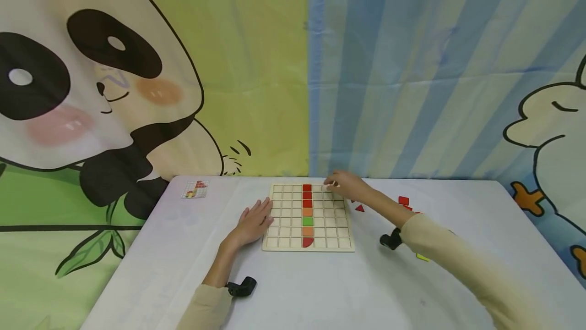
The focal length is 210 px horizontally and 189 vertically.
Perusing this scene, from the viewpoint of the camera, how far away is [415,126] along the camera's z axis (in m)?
0.511

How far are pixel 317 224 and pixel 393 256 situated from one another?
0.617 ft

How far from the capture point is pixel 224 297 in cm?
39.7

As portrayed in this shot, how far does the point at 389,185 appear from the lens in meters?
0.639

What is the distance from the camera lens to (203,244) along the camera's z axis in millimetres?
521

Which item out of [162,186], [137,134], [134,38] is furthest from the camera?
[162,186]

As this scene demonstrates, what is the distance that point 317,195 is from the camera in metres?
0.615

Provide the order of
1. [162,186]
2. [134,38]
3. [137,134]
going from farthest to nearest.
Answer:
[162,186]
[137,134]
[134,38]

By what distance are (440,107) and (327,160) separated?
0.954 feet

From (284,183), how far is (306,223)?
155 mm

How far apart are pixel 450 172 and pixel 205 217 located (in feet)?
2.391

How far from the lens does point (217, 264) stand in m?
0.424

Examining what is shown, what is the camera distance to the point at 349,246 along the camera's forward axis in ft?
1.663

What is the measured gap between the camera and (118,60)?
1.411 feet

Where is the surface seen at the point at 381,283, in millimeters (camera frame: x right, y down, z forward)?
(181, 276, 451)

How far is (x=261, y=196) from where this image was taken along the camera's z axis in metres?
0.613

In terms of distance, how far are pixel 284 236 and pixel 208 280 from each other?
0.619ft

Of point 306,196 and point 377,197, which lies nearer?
point 377,197

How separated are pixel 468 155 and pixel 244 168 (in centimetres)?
64.3

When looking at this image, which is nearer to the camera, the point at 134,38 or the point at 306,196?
the point at 134,38

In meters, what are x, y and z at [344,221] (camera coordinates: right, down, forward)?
(0.128, 0.160, 0.552)

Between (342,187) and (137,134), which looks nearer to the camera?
(342,187)

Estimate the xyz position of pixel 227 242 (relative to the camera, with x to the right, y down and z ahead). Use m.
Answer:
(-0.145, 0.182, 0.458)
